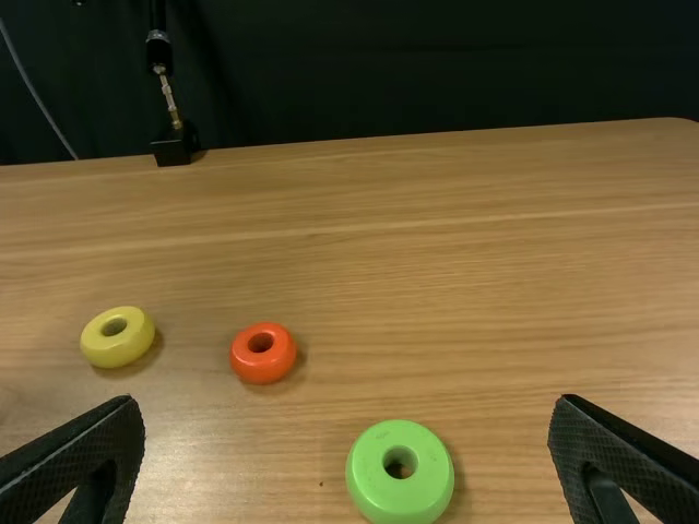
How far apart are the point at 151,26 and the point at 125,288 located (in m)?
0.386

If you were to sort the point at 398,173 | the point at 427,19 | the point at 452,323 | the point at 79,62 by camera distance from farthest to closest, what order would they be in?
the point at 79,62
the point at 427,19
the point at 398,173
the point at 452,323

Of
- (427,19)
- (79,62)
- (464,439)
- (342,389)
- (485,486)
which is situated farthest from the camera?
(79,62)

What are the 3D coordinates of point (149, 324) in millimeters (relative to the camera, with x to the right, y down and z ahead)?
(-141, 44, 307)

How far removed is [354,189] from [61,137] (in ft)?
1.850

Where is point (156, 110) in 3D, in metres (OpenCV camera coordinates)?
(-0.303, -0.251, 0.688)

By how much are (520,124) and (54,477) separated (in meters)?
0.724

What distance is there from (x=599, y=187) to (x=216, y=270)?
40.1 cm

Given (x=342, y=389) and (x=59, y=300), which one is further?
(x=59, y=300)

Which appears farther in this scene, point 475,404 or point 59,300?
point 59,300

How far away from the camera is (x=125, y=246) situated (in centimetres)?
42.1

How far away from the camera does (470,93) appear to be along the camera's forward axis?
0.641 meters

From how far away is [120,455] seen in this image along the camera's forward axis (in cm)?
8.7

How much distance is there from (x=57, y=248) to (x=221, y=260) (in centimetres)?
18.4

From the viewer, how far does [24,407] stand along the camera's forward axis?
0.275m

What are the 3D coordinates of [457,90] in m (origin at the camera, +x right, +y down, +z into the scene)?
(0.174, -0.264, 0.640)

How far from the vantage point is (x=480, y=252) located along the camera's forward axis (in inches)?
14.60

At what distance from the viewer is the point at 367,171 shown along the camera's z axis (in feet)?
1.687

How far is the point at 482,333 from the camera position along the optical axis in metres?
0.297

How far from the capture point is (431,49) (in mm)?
612

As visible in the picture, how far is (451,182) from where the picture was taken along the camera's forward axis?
0.478 meters

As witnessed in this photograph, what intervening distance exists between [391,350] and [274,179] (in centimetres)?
30.0
